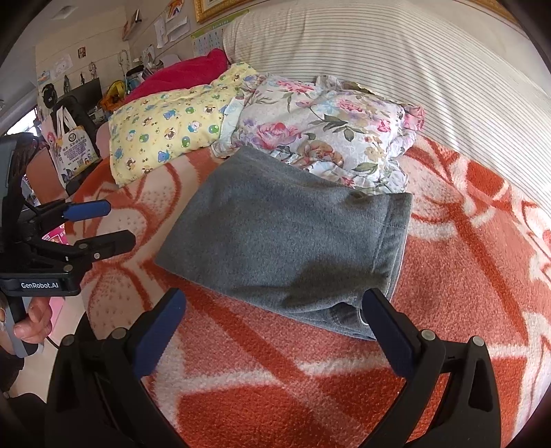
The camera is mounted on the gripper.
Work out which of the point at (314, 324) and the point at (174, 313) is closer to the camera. The nearer one is the point at (174, 313).
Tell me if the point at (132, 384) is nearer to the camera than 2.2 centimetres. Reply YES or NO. NO
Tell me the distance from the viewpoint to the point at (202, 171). Its depth is about 46.6 centimetres.
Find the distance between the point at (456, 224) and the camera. It's 27.2 centimetres away.
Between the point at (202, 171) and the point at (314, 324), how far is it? ~40.4 centimetres
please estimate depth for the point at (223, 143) I'd estimate 50.9 centimetres.
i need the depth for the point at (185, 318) That's 23.9 centimetres.
